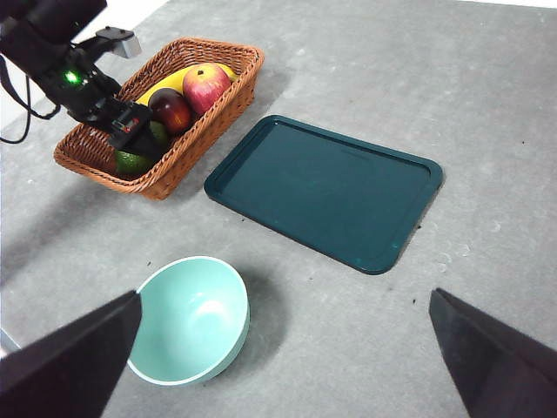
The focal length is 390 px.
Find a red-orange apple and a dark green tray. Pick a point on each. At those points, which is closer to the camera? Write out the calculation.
Red-orange apple: pixel (206, 85), depth ~ 53.5 cm
Dark green tray: pixel (326, 187), depth ~ 47.5 cm
Depths: 47.5 < 53.5
Closer to the camera: dark green tray
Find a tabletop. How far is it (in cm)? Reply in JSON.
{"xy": [487, 174], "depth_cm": 44.1}
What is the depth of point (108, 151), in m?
0.590
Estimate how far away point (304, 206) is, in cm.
46.5
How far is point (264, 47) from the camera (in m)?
0.697
